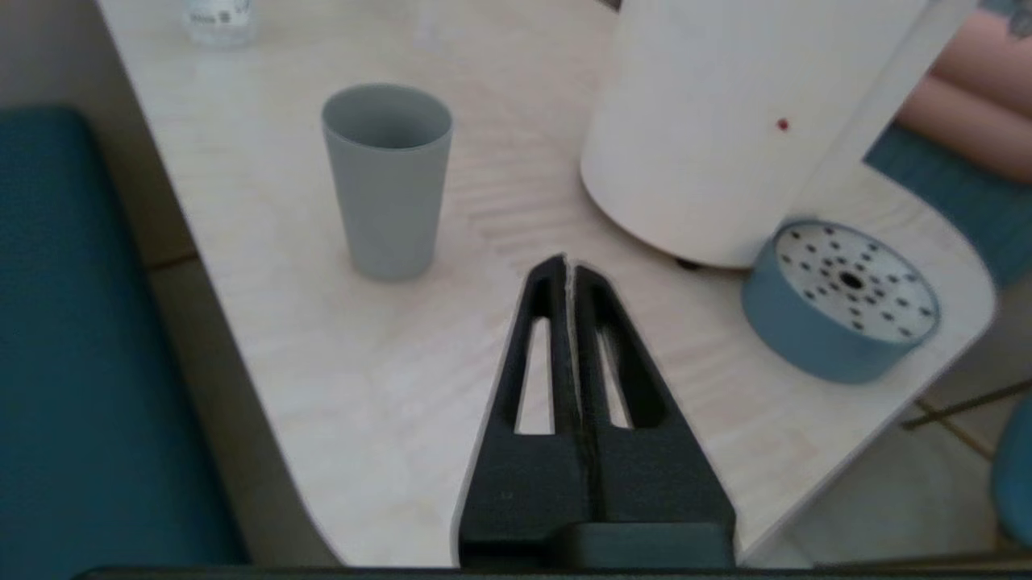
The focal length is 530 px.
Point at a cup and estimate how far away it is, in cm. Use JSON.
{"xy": [390, 184], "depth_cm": 31.1}
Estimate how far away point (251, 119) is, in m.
0.49
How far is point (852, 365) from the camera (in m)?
0.36
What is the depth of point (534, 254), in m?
0.42
